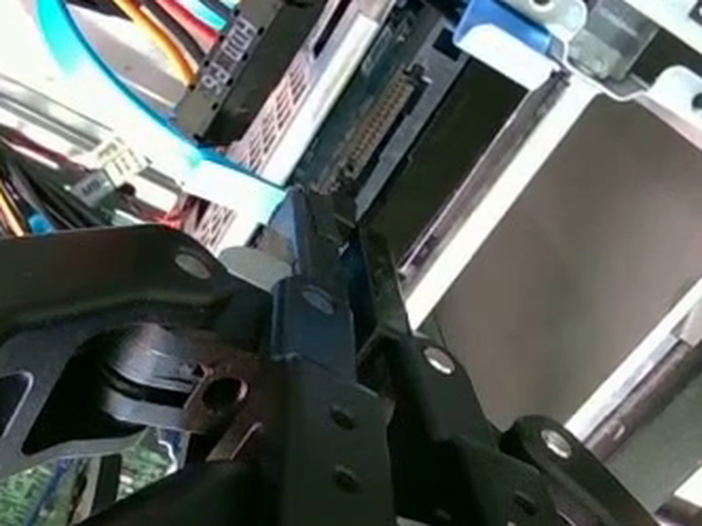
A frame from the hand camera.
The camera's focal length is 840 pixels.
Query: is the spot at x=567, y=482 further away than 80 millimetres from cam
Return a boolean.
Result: True
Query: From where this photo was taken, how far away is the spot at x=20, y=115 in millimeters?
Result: 303 millimetres.
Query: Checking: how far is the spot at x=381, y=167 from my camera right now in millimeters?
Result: 163 millimetres.
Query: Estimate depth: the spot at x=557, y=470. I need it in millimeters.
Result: 112 millimetres.
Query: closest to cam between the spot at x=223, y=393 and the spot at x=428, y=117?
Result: The spot at x=223, y=393.
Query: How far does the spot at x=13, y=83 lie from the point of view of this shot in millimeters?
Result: 298 millimetres.
